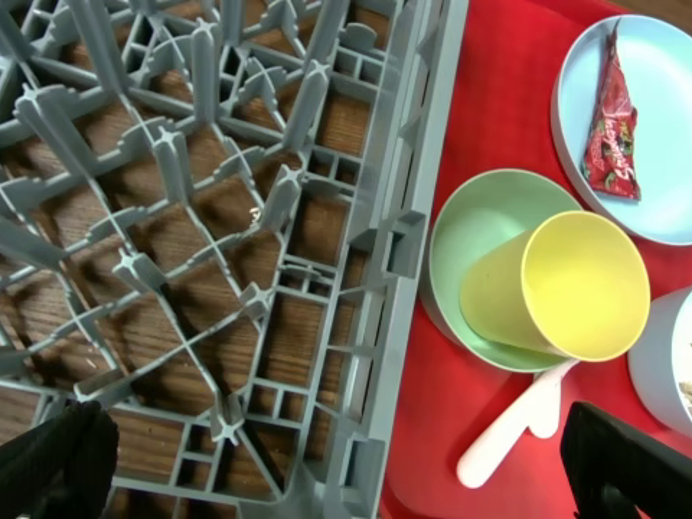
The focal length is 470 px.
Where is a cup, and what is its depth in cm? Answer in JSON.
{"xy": [555, 289], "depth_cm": 27.7}
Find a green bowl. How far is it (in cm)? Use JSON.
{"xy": [503, 202], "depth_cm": 30.3}
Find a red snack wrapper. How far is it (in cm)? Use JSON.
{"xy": [609, 173], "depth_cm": 34.3}
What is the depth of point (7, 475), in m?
0.07
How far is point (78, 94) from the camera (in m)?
0.25
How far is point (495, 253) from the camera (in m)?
0.27
